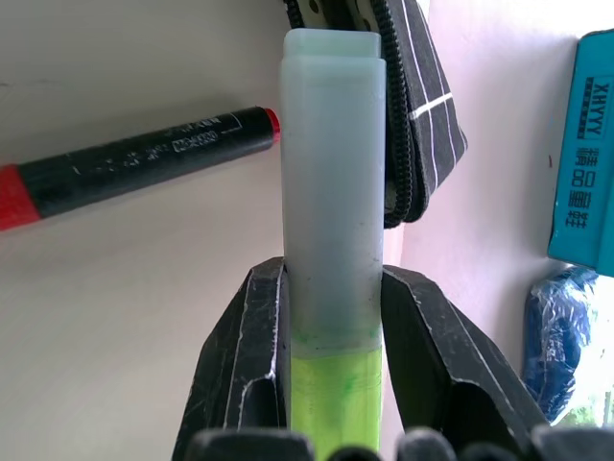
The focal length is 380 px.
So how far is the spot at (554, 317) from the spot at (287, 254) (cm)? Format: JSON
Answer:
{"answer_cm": 34.4}
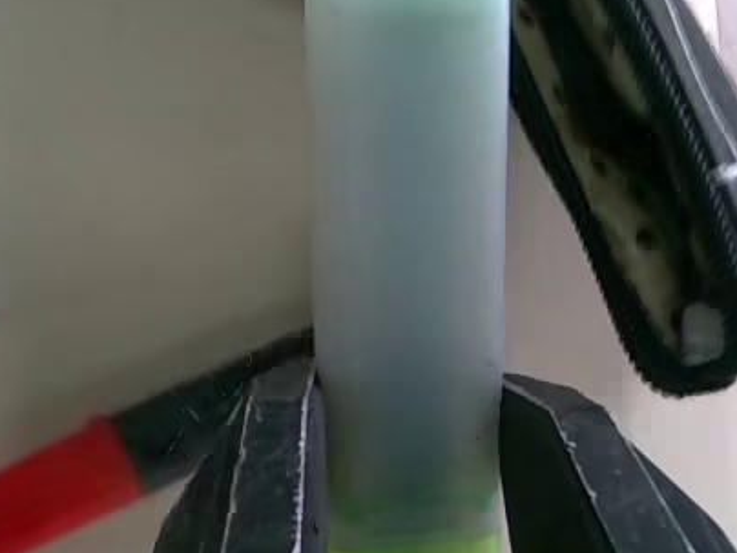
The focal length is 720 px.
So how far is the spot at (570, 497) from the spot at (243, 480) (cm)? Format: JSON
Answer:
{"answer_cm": 3.1}
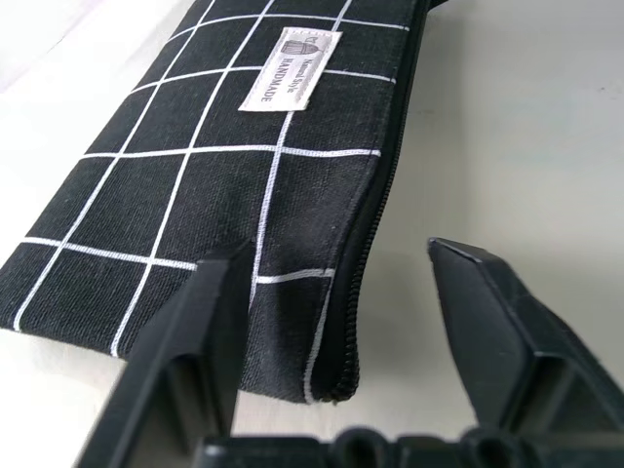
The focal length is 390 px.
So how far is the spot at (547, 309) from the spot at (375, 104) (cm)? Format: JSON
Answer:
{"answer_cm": 9.0}
